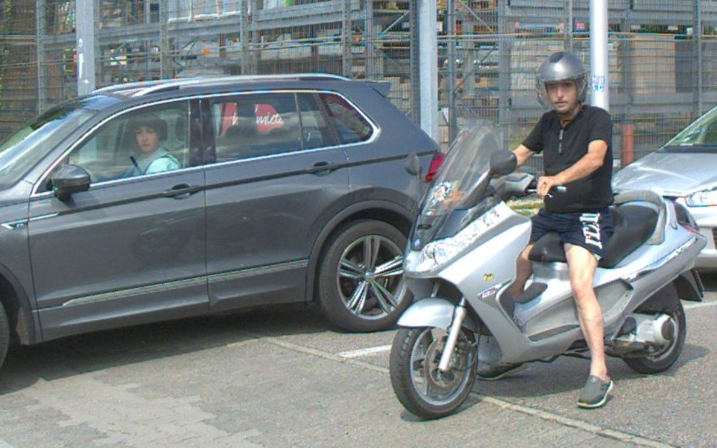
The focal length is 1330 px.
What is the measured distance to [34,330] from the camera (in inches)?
308

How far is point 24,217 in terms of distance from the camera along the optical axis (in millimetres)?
7518

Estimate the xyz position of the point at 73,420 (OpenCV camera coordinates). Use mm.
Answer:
(-1462, 960, 6822)

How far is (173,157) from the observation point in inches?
326

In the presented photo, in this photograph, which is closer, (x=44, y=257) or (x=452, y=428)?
(x=452, y=428)

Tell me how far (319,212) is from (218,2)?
12098 mm

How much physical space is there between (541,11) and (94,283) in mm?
10006

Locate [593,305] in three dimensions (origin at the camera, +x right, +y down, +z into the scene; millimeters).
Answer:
(1156, 382, 6628)

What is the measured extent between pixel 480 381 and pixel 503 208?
854 mm

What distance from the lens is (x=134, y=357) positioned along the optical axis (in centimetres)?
810

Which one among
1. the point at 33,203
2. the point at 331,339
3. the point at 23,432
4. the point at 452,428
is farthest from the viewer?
the point at 331,339

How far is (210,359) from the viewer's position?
7.85 m

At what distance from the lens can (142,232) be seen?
307 inches

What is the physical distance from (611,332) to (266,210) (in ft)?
7.87

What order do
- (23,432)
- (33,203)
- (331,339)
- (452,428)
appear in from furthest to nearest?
1. (331,339)
2. (33,203)
3. (23,432)
4. (452,428)

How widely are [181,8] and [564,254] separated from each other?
597 inches

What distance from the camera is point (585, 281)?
261 inches

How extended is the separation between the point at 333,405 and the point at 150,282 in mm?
1693

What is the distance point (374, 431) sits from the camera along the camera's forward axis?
625 centimetres

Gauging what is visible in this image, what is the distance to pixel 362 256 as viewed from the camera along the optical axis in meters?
8.57

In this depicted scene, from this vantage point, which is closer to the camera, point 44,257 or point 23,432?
point 23,432

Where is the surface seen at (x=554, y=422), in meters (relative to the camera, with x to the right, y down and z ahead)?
(0.90, 0.87, 6.21)
